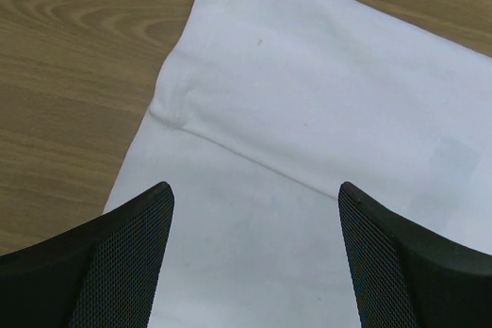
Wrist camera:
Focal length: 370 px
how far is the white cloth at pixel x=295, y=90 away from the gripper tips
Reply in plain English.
The distance from the fingertips to the white cloth is 114 mm.

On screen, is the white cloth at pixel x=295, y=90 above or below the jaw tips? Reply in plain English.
In the picture, the white cloth at pixel x=295, y=90 is above the jaw tips.

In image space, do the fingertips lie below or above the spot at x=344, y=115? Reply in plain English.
The fingertips appear below the spot at x=344, y=115 in the 2D image.

